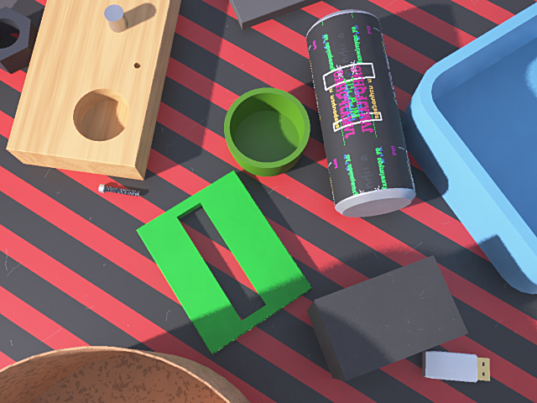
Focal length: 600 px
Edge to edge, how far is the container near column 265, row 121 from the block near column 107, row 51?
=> About 5.3 centimetres.
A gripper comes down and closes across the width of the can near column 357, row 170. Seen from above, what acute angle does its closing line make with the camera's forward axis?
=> About 82°.
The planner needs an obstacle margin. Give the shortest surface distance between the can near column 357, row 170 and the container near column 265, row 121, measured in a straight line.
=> About 0.8 centimetres.
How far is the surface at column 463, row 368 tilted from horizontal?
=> About 0°.
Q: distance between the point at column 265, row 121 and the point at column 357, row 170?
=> About 9.1 centimetres.
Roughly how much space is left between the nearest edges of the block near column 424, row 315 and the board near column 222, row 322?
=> About 1.0 centimetres.
